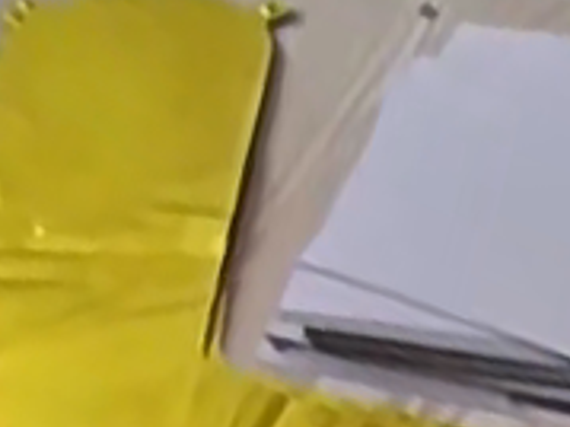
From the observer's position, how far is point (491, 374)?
23.53 inches

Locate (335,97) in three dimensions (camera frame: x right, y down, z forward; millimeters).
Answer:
(22, -49, 760)

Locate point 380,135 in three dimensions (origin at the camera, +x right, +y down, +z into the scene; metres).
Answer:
(0.037, -0.030, 0.689)

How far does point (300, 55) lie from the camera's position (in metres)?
0.79

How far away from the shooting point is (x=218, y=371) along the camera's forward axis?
0.62m

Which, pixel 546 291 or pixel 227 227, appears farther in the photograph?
pixel 227 227

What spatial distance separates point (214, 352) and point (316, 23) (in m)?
0.23

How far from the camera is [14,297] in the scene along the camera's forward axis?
668mm

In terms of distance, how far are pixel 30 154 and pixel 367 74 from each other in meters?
0.15

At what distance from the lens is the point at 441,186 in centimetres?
66.0

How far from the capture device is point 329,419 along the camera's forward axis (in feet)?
1.93

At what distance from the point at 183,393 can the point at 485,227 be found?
0.412 ft

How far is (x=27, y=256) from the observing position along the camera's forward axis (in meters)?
0.69

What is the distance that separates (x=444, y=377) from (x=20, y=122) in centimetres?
25.3

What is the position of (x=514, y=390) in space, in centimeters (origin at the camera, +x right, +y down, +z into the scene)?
(7.6, 5.9, 59.1)

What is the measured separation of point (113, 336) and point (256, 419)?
0.241 ft

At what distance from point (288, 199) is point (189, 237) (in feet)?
0.15

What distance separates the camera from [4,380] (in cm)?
63.2

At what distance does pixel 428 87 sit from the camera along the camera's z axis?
27.88 inches
